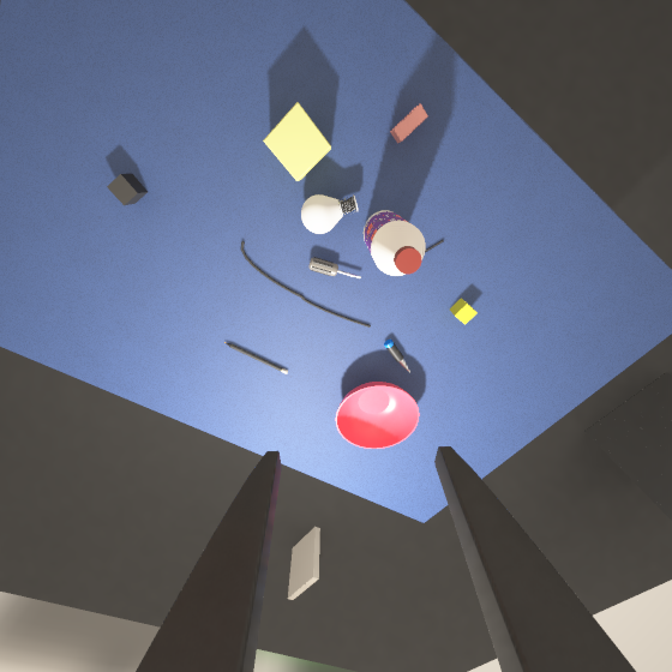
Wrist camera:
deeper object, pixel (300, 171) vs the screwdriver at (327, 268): the screwdriver at (327, 268)
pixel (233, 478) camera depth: 217.7 cm
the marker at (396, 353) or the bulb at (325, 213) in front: the bulb
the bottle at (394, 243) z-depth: 37.7 cm
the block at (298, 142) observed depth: 40.5 cm
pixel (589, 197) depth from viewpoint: 50.2 cm
